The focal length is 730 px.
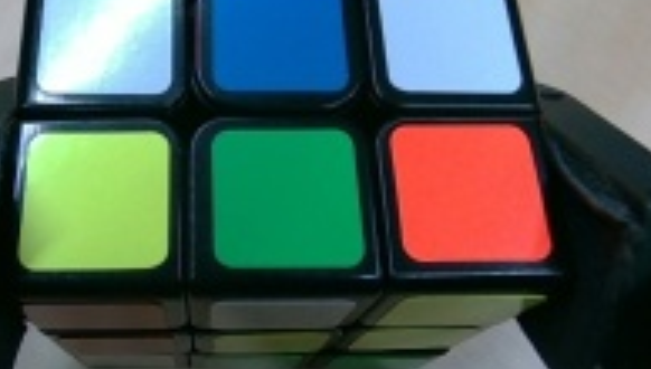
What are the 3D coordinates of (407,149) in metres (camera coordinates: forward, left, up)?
(0.085, -0.009, 0.004)

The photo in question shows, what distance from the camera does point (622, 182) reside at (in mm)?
81

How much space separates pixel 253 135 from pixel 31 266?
2.8 centimetres

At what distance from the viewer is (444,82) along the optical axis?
8.9cm

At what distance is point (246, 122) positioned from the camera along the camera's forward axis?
0.272 feet

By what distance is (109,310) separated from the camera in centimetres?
8.0

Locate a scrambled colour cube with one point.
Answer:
(283,82)

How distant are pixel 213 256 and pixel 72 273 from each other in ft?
0.049

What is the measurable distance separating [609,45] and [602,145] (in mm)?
107

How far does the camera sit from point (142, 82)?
0.083 m

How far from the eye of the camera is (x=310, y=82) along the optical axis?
86mm

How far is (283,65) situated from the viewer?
0.086 meters

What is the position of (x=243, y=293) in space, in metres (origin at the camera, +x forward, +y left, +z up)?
(0.077, 0.009, -0.011)

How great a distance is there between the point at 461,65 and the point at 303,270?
32mm

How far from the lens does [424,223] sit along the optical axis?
8.2cm
